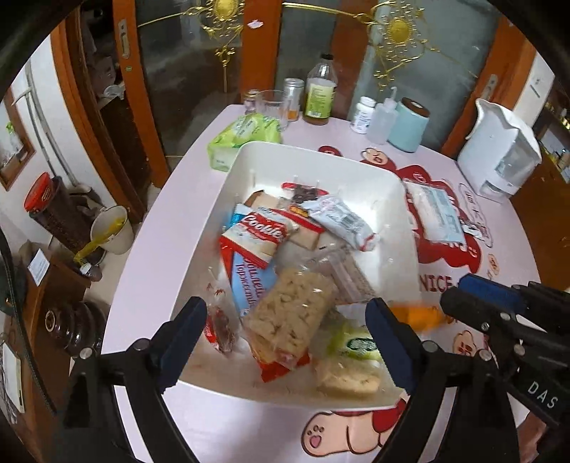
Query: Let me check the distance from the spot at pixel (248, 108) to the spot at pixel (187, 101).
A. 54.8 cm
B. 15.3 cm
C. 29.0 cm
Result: C.
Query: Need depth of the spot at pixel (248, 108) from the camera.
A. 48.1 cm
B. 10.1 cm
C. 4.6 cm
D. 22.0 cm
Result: A.
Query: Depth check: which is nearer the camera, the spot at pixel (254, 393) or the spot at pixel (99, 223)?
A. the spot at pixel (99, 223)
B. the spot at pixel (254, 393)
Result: B.
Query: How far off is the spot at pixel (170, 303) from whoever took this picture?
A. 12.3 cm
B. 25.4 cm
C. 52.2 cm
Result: B.
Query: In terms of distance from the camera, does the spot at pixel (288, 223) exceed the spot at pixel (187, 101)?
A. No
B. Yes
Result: A.
